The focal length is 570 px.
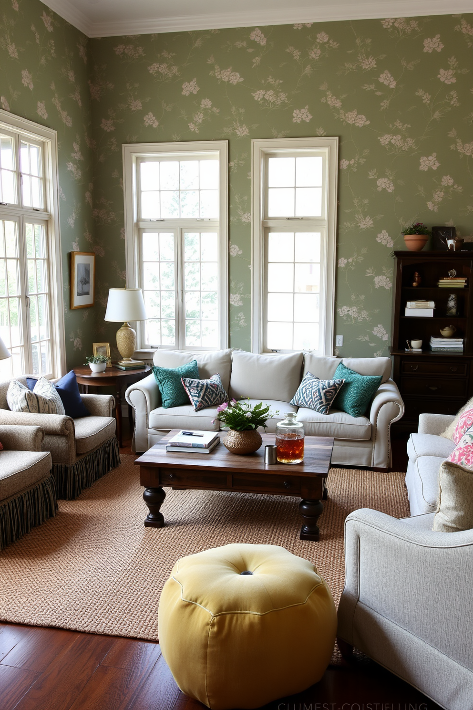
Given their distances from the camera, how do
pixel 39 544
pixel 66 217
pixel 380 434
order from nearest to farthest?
pixel 39 544, pixel 380 434, pixel 66 217

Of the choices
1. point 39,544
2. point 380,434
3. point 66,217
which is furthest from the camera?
point 66,217

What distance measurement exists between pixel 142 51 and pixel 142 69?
161 mm

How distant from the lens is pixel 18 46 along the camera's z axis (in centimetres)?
440

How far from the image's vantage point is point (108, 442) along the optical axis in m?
4.49

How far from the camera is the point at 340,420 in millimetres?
4488

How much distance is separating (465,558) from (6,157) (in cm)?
429

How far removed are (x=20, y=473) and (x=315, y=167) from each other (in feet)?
12.7

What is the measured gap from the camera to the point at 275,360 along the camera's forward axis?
511 centimetres

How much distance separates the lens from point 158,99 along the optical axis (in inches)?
217

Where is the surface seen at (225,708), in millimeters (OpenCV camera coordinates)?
(-39, 1242, 1988)

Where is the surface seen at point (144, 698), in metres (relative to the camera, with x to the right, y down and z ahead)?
(-0.34, 1.28, 2.11)

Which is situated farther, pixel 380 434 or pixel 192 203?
pixel 192 203

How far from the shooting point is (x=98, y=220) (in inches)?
230

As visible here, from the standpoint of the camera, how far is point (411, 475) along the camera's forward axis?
136 inches

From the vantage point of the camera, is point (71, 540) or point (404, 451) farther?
point (404, 451)

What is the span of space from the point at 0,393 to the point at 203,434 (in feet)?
4.99

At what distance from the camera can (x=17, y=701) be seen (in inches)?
82.6

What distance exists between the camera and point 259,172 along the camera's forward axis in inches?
214

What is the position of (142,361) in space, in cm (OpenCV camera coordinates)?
(-92, 6, 552)

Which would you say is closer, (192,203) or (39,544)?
(39,544)

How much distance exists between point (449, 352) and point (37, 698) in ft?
13.7

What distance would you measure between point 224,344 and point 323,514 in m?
2.45
